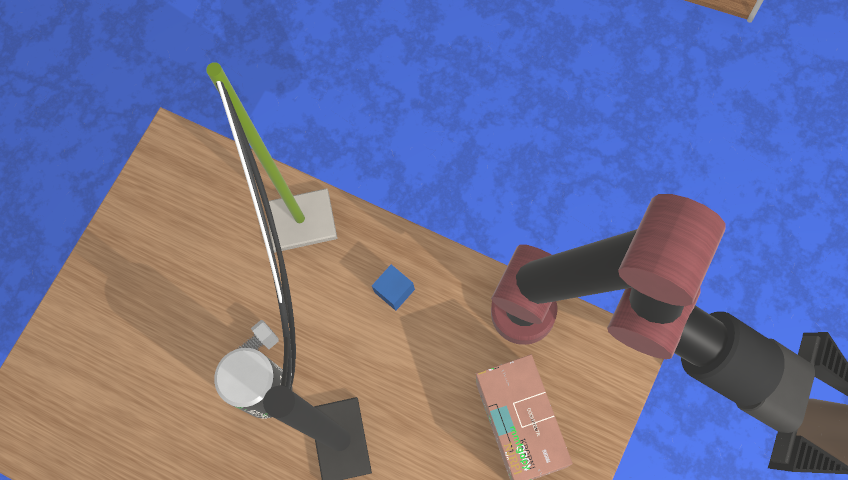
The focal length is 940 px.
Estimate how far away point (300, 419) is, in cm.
82.1
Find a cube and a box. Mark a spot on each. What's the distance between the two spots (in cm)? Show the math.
Cube: at (393, 287), depth ≈ 114.8 cm
Box: at (522, 419), depth ≈ 105.3 cm
Difference across the image ≈ 20.5 cm
Depth difference = 114.8 - 105.3 = 9.5 cm
Total distance = √(difference across the image² + depth difference²) = √(20.5² + 9.5²) = 22.6 cm
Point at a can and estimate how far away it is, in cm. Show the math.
Location: (247, 380)
Opposite edges: (236, 407), (262, 354)
Size in the image = √((262 - 236)² + (407 - 354)²) = 59 px
Real size ≈ 6.4 cm
Distance from the camera = focal length · real size / size in the image = 940 · 6.4 / 59 = 102.0 cm
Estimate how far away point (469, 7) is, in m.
2.180
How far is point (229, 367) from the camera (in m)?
1.043
